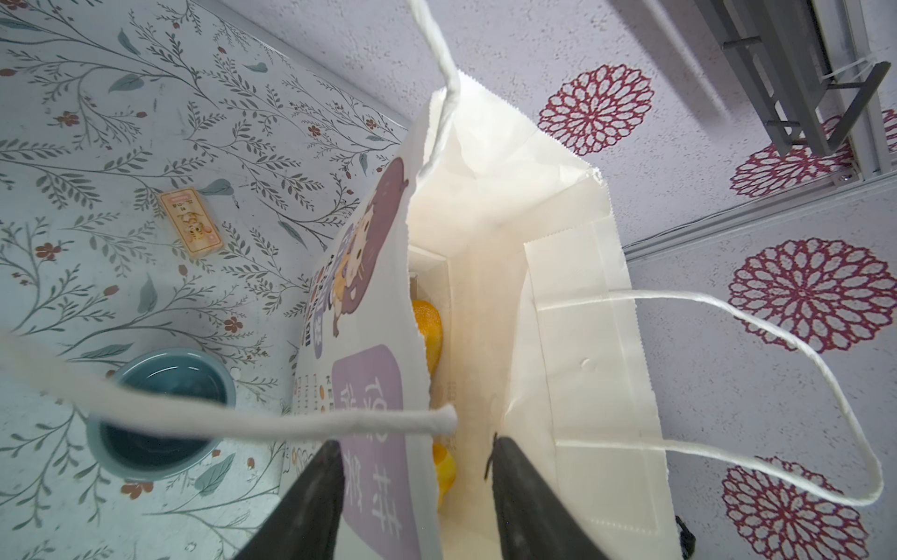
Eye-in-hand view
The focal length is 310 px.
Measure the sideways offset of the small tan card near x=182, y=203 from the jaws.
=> 218 millimeters left
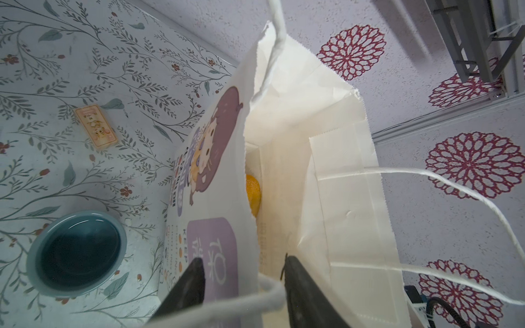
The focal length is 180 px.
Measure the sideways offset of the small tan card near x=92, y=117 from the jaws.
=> 220 millimeters left
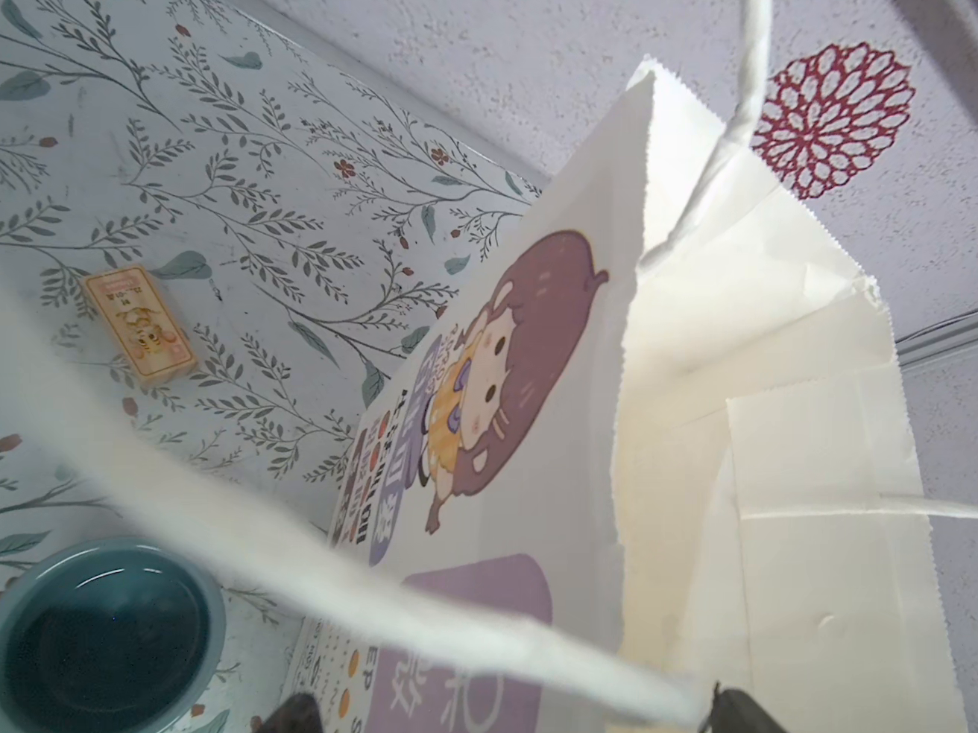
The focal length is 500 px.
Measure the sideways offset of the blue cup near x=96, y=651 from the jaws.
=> 199 millimeters left
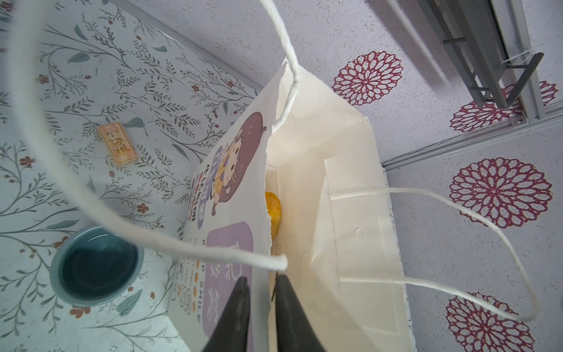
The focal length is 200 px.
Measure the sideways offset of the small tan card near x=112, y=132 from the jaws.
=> 224 millimeters left
